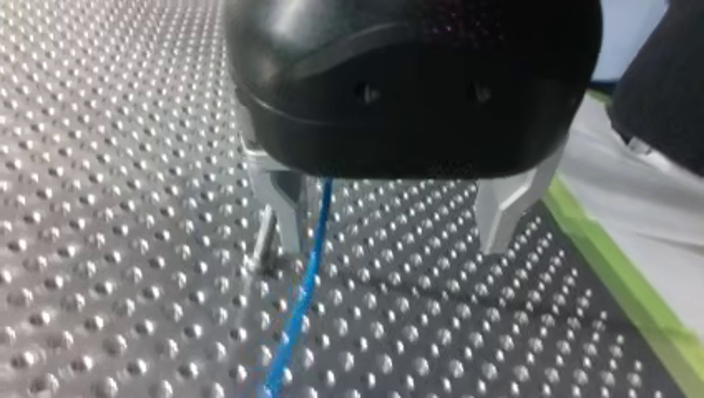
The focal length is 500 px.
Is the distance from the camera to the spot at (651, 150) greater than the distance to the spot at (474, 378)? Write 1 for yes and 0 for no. 1
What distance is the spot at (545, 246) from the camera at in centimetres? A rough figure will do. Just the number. 39
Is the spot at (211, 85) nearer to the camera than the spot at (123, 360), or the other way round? spot at (123, 360)
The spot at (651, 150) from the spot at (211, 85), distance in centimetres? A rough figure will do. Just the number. 67
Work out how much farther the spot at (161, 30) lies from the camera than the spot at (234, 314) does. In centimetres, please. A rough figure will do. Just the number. 23
